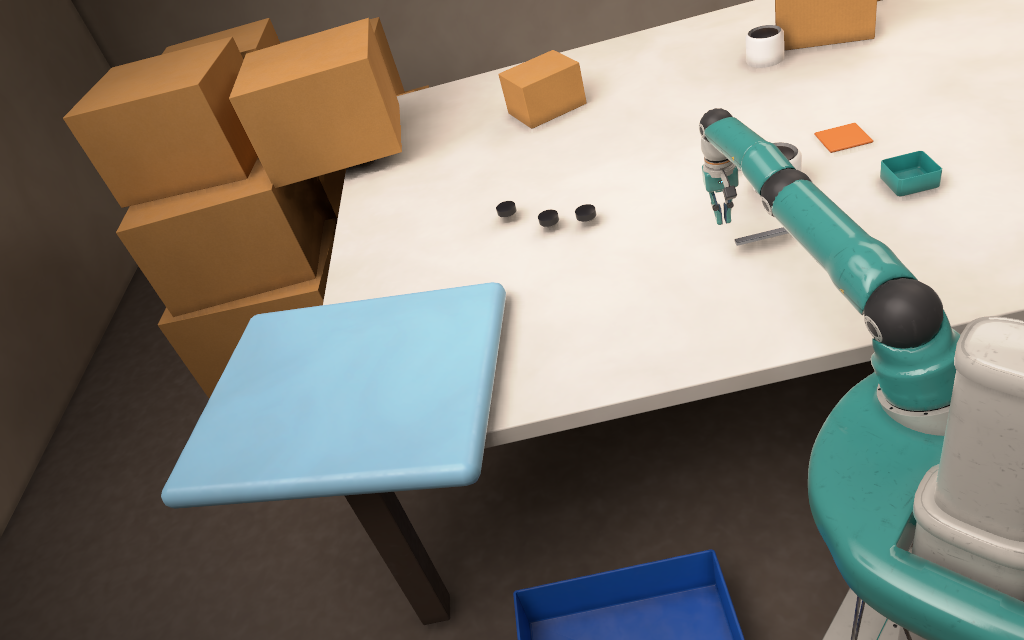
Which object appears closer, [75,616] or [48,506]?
[75,616]

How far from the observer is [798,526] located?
6.911ft

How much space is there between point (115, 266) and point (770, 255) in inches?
132.77

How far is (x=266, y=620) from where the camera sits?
2.28 meters

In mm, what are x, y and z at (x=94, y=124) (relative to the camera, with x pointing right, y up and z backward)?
(-1362, 638, -2530)

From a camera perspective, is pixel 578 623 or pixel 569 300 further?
pixel 578 623

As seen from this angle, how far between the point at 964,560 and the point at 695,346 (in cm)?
69.9

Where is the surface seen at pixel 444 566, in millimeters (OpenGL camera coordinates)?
(-198, -724, -2276)

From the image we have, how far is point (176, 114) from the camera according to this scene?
2512 millimetres

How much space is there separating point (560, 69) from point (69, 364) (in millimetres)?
2494

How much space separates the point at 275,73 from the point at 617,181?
1153mm

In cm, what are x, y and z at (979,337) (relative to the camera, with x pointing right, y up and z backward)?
(53.2, -2.0, -88.2)

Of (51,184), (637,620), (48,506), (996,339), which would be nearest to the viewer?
(996,339)

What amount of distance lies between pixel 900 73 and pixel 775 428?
3.685 feet

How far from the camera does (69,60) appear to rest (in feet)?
13.03

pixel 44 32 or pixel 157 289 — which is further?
pixel 44 32

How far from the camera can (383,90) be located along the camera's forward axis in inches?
100.16

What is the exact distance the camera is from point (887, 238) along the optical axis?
69.59 inches

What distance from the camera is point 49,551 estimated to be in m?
2.70

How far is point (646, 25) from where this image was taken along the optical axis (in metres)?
4.46

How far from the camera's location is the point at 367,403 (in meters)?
1.67

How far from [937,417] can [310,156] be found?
2.01m

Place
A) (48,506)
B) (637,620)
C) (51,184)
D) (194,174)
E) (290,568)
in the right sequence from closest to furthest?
(637,620) → (290,568) → (194,174) → (48,506) → (51,184)
